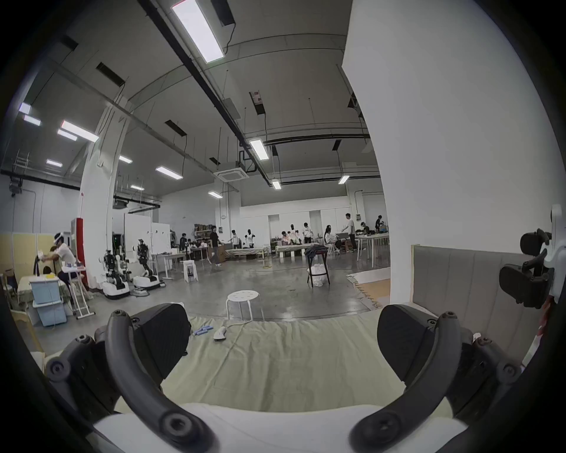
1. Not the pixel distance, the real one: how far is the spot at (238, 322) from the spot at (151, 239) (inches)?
roughly 196.4 in
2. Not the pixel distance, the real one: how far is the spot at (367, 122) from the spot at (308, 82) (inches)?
roughly 162.6 in
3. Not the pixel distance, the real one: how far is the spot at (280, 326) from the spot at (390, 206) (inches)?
roughly 50.9 in
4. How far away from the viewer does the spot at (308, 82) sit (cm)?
roughly 382.3 cm
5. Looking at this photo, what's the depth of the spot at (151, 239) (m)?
roughly 4.150 m
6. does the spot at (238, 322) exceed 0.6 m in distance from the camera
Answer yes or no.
yes
